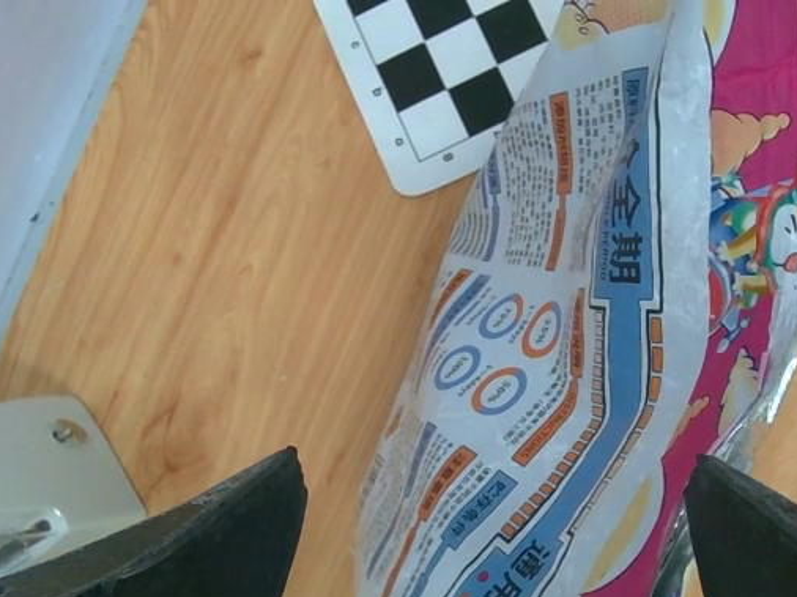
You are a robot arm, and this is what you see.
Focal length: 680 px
Tell me whether the cat food bag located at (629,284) is left or right of the end effector.
right

Given the gripper's current pointing direction, how far ahead of the fingertips is the cat food bag?
The cat food bag: 2.8 inches.

